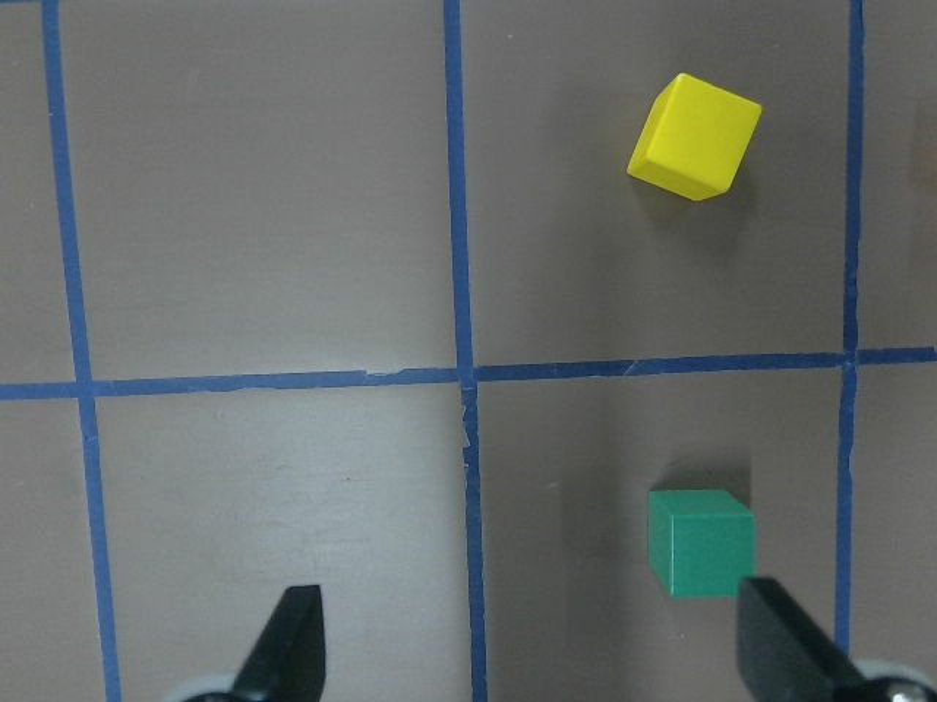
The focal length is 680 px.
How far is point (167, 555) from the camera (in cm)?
43.8
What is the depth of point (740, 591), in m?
0.144
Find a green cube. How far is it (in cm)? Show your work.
Location: (700, 541)
Opposite edges: (702, 489), (702, 597)
Size in pixels = 597 - 489 = 108 px
Physical size ~ 6.5 cm
Distance = focal length * physical size / size in pixels = 680 * 6.5 / 108 = 40.9 cm
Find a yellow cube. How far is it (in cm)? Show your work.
Location: (694, 135)
Opposite edges: (672, 192), (716, 87)
Size in pixels = sqrt((716 - 672)**2 + (192 - 87)**2) = 114 px
Physical size ~ 6.2 cm
Distance = focal length * physical size / size in pixels = 680 * 6.2 / 114 = 37.0 cm
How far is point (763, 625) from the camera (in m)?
0.132
